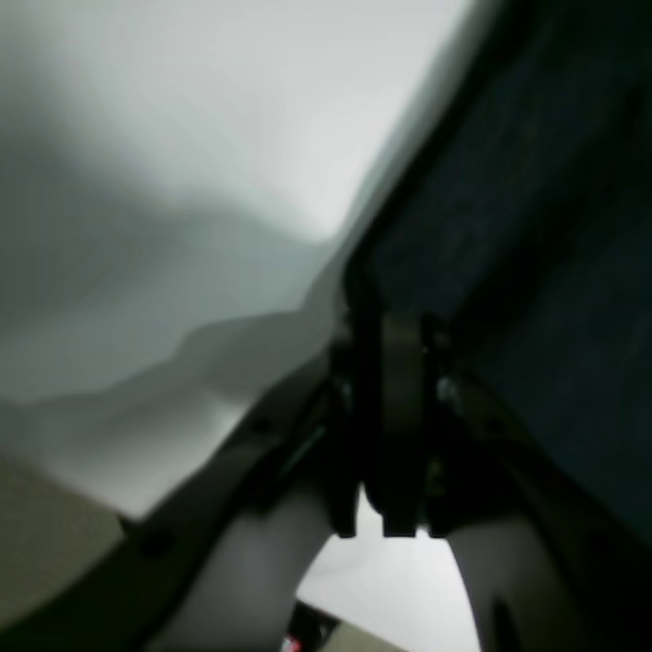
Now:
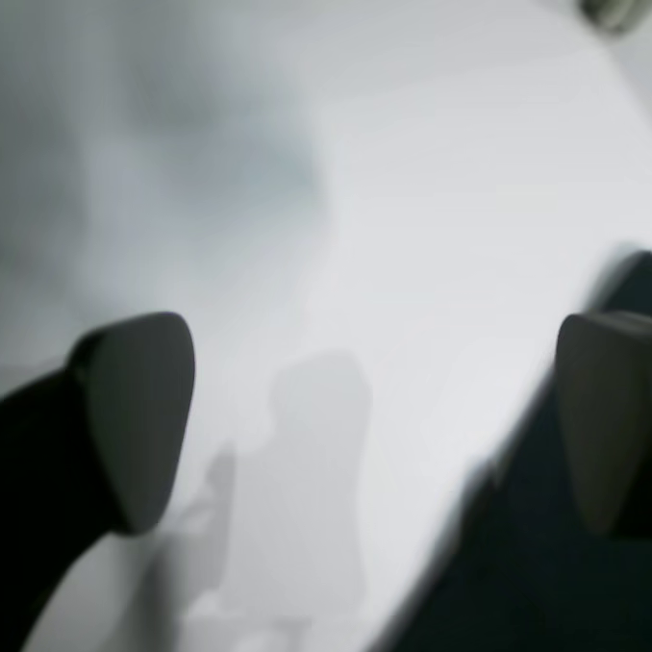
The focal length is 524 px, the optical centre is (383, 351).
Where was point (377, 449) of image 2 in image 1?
out of view
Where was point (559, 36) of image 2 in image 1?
out of view
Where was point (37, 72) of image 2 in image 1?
out of view
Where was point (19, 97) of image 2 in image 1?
out of view
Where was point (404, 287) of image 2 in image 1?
out of view
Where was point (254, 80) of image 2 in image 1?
out of view
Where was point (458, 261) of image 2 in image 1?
out of view
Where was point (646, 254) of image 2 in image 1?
out of view
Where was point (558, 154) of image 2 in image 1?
out of view
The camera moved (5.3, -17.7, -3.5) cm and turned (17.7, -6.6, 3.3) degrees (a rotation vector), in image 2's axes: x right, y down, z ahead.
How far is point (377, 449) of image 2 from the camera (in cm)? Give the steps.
In image 1: out of view, so can't triangulate
Estimated depth ≈ 20.5 cm
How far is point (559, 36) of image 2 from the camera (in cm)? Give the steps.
In image 1: out of view, so can't triangulate
Estimated depth ≈ 25.8 cm
